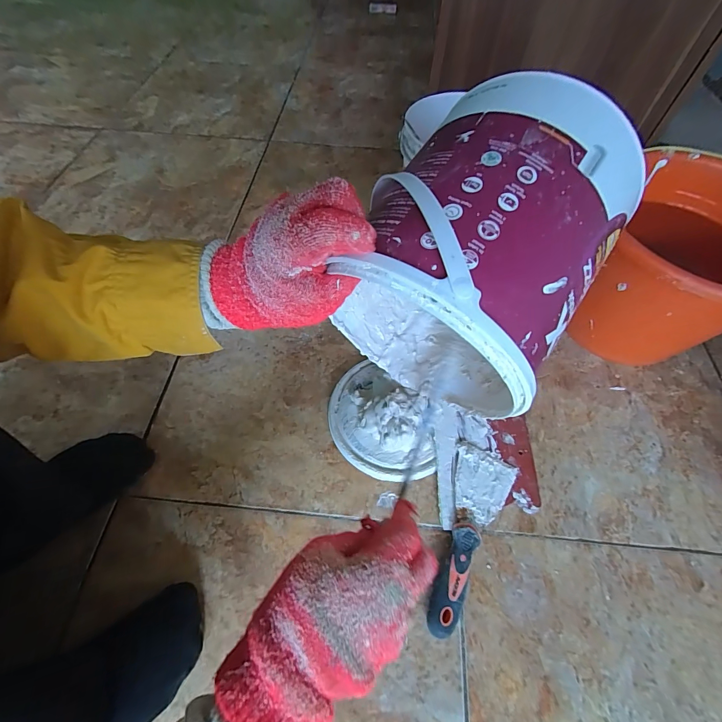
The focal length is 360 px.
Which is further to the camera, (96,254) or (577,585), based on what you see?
(577,585)

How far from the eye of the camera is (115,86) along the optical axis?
996 millimetres

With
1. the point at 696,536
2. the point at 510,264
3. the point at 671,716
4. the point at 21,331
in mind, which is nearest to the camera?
the point at 510,264

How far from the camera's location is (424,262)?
199 millimetres

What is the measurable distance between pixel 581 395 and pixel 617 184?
35.4 cm

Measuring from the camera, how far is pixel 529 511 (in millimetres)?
424

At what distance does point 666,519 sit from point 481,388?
12.64 inches

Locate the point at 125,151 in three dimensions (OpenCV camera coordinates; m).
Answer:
(-0.538, -0.477, 0.813)

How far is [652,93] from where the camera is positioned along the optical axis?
557 mm

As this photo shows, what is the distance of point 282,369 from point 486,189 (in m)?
0.381

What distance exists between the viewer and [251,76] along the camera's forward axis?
101.1 centimetres

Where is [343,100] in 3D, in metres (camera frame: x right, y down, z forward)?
(-0.046, -0.704, 0.964)

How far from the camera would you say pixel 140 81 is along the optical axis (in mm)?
1005

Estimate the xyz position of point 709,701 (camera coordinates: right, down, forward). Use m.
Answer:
(0.333, 0.325, 0.341)

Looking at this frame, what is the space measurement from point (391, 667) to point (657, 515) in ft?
1.163

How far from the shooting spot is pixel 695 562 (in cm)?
40.3

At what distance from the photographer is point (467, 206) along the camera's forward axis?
0.685 ft

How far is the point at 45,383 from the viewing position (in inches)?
19.72

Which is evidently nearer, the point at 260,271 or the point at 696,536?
the point at 260,271

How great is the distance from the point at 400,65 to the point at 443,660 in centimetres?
141.4

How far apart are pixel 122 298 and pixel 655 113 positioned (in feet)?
2.641

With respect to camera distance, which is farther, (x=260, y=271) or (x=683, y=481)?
(x=683, y=481)

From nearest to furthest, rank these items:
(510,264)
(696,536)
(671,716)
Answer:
(510,264) < (671,716) < (696,536)
